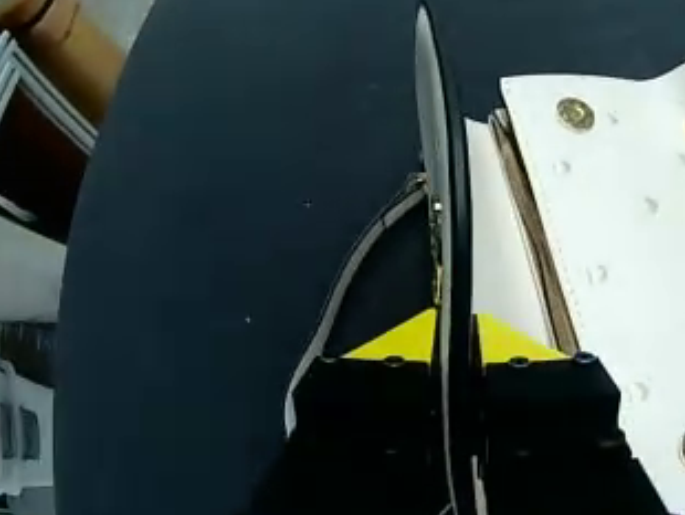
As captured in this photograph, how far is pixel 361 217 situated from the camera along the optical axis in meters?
0.248

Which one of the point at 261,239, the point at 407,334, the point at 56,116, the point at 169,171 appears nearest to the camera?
the point at 407,334

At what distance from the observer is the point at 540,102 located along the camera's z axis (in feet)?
0.627

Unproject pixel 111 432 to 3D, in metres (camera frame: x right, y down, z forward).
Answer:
(-0.150, 0.116, 0.256)

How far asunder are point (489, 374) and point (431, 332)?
0.022 meters

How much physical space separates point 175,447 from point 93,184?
0.207m

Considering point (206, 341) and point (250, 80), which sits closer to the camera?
point (206, 341)

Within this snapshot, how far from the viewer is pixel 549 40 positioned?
0.810 ft

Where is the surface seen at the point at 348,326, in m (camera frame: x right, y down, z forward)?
(0.002, 0.034, 0.231)

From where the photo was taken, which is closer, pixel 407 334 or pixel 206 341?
pixel 407 334

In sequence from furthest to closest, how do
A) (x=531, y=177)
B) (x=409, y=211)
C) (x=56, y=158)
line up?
(x=56, y=158) > (x=409, y=211) > (x=531, y=177)

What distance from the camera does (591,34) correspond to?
238 millimetres

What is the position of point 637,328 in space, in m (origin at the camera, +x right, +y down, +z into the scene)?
(0.105, 0.031, 0.147)

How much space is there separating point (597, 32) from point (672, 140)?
113 millimetres

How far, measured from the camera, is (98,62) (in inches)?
32.22

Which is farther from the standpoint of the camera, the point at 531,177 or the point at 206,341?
the point at 206,341

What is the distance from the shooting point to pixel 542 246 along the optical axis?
6.65 inches

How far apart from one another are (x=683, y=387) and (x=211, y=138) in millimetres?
302

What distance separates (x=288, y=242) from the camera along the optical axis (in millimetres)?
258

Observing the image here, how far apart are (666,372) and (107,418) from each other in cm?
29.9

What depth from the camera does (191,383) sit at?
249 millimetres

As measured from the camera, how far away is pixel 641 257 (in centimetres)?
15.5

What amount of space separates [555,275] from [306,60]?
0.227 metres
